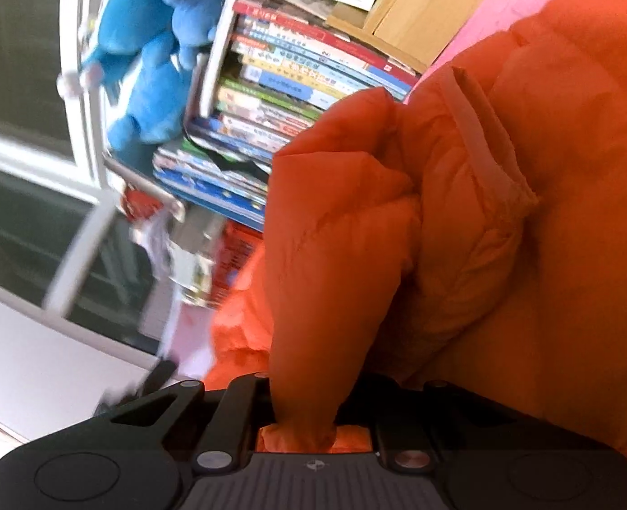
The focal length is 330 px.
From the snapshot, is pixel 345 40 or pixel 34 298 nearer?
pixel 345 40

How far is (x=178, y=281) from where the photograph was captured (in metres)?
0.71

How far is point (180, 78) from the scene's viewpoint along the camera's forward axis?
0.40 m

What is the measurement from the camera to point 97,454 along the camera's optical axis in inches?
1.84

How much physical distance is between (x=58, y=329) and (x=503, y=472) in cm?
93.4

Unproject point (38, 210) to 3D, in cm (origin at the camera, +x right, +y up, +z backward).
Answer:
(-89.3, 16.6, -82.2)

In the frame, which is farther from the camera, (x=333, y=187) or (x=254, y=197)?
(x=254, y=197)

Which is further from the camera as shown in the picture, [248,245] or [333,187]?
[248,245]

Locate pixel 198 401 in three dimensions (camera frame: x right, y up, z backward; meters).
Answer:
(-0.029, -0.037, -0.077)

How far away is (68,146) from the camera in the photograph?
0.75 m

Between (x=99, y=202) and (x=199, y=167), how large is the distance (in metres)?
0.58

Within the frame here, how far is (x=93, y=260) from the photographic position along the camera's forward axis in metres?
0.79

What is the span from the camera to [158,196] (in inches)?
21.02

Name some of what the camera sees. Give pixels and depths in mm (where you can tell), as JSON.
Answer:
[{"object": "window", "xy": [15, 119]}, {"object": "orange puffer jacket", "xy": [511, 241]}, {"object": "books", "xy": [290, 87], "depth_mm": 418}]

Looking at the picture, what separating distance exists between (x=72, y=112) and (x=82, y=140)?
0.09 meters

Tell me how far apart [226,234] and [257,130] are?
7.62 inches

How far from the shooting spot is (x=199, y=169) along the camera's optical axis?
49.5 centimetres

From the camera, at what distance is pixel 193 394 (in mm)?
78
